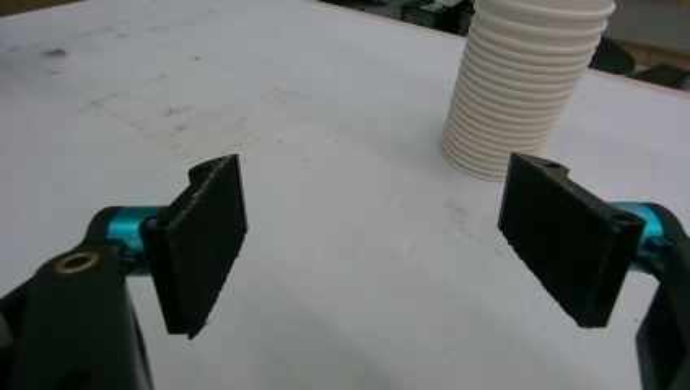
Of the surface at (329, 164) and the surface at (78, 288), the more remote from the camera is the surface at (329, 164).
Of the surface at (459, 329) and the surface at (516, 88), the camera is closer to the surface at (459, 329).
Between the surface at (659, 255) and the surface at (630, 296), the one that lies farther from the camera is the surface at (630, 296).
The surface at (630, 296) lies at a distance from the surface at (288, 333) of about 7.0 inches.
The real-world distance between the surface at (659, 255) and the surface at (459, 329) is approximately 4.2 inches.
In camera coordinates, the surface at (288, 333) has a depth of 6.5 inches.
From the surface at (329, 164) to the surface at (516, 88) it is 5.1 inches.
